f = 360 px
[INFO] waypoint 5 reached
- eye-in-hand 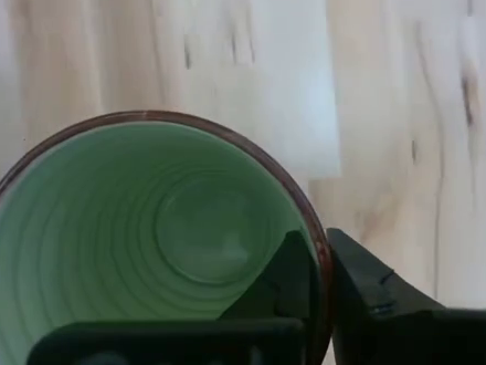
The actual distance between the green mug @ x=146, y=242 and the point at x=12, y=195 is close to 61 millimetres.
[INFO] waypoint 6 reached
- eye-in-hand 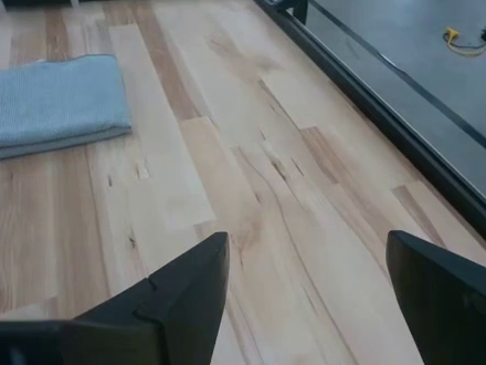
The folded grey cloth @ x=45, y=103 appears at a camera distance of 409 millimetres.
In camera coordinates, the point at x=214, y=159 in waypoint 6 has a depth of 383 millimetres.
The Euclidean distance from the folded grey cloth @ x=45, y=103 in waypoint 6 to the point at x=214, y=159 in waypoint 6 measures 196 millimetres.
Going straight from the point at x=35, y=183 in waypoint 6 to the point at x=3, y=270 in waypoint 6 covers 92 millimetres.
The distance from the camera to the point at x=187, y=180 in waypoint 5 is 151 millimetres.
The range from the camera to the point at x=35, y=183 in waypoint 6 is 353 millimetres.
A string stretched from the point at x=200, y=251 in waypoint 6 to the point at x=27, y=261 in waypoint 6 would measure 263 millimetres.
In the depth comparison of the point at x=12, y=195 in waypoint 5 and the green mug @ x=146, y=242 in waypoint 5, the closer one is the point at x=12, y=195 in waypoint 5.
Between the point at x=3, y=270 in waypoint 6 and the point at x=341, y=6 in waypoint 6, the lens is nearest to the point at x=3, y=270 in waypoint 6.
